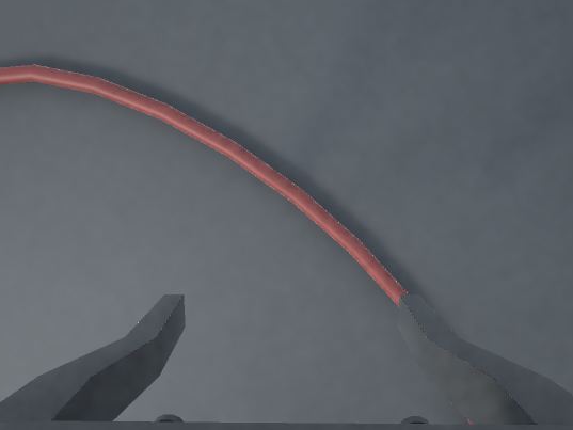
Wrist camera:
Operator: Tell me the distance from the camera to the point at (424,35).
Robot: 6.5 inches.
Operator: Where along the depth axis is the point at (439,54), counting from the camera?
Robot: 6.5 inches.
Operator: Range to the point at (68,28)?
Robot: 6.8 inches.
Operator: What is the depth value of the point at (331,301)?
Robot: 7.3 inches.
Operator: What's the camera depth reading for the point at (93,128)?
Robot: 7.0 inches.
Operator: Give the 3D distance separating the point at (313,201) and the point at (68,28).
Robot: 4.5 inches.
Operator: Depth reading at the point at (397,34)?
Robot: 6.5 inches.
